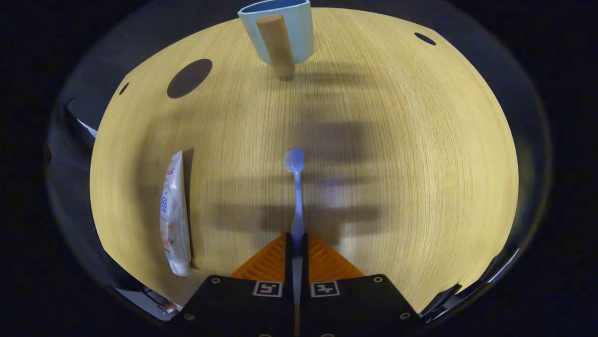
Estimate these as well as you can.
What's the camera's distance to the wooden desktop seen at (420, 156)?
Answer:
Approximately 5.6 inches.
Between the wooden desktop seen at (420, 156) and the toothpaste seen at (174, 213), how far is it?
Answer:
Approximately 10.1 inches.
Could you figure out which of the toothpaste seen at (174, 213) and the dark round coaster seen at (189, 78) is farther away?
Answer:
The dark round coaster.
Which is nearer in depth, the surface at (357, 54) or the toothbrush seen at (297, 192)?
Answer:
The toothbrush seen at (297, 192).
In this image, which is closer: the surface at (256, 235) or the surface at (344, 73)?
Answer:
The surface at (256, 235).
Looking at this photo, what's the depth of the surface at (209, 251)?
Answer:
Approximately 5.6 inches.
